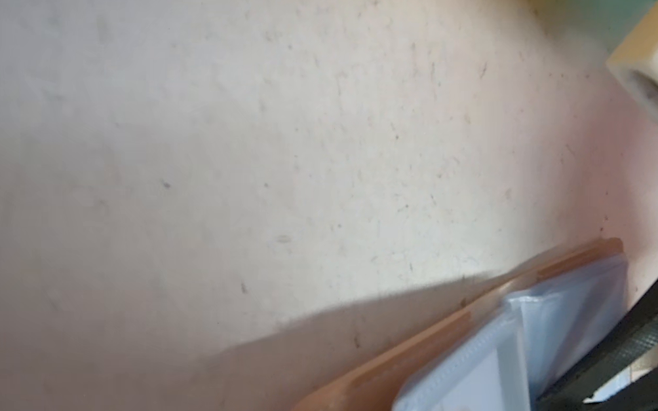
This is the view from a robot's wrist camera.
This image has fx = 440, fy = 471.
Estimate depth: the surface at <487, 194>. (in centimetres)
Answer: about 12 cm
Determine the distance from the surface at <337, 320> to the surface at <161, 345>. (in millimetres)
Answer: about 35 mm
